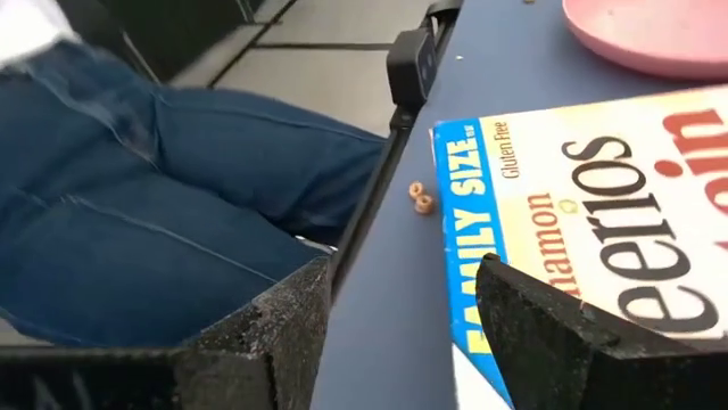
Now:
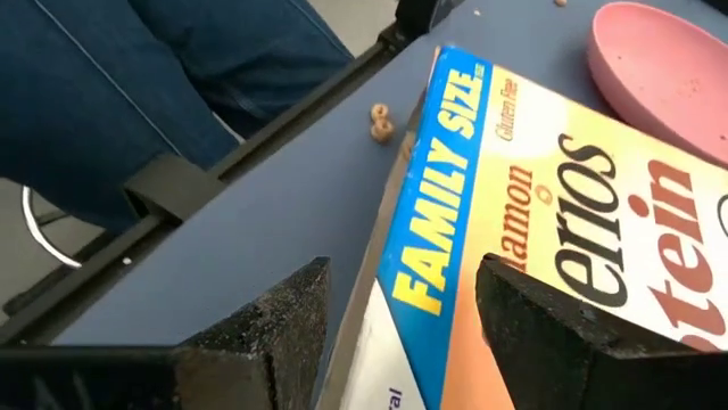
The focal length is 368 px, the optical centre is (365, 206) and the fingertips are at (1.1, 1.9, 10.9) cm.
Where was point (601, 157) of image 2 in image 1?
[610, 143]
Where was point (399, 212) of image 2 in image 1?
[450, 282]
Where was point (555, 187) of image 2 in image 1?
[576, 194]
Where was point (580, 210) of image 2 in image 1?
[608, 202]
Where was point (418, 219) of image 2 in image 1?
[466, 282]
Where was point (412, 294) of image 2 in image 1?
[484, 344]
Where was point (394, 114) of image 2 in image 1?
[427, 187]
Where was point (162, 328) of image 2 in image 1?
out of view
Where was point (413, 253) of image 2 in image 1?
[475, 311]
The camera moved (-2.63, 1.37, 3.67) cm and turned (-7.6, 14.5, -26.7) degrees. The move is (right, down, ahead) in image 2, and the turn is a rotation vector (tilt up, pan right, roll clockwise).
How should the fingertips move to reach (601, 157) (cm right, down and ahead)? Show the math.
Match in image 1: (610, 143)
Lens distortion: small
Without the rotation = (610, 143) rotated by (7.6, -14.5, 26.7) degrees = (509, 189)
Parallax in x = 509 - 601 = -92 px
Pixels from centre = 509 - 365 = 144 px
Depth = (focal length × move right - pixels from centre × move ahead) / parallax = (368 × (-2.63) - 144 × 3.67) / (-92) = (-967.84 - 528.48) / (-92) = -1496.32 / (-92) = 16.3 cm
Right of the camera = (x - centre x) × depth / focal length = (601 - 365) × 16.3 / 368 = 10.5 cm
Down from the camera = (y - centre y) × depth / focal length = (157 - 206) × 16.3 / 368 = -2.2 cm
Offset = (right, down, depth) - fingertips = (10.5, -2.2, 16.3) - (1.1, 1.9, 10.9) = (9.4, -4.1, 5.4) cm
If I closed now, would that point be between the fingertips? no
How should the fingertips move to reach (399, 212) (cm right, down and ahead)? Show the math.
Match in image 1: (450, 282)
Lens distortion: small
Without the rotation = (450, 282) rotated by (7.6, -14.5, 26.7) degrees = (327, 241)
Parallax in x = 327 - 399 = -72 px
Pixels from centre = 327 - 365 = -38 px
Depth = (focal length × move right - pixels from centre × move ahead) / parallax = (368 × (-2.63) - (-38) × 3.67) / (-72) = (-967.84 - (-139.46)) / (-72) = -828.38 / (-72) = 11.5 cm
Right of the camera = (x - centre x) × depth / focal length = (399 - 365) × 11.5 / 368 = 1.1 cm
Down from the camera = (y - centre y) × depth / focal length = (212 - 206) × 11.5 / 368 = 0.2 cm
Offset = (right, down, depth) - fingertips = (1.1, 0.2, 11.5) - (1.1, 1.9, 10.9) = (0.0, -1.7, 0.6) cm
If I closed now, would that point be between the fingertips? maybe
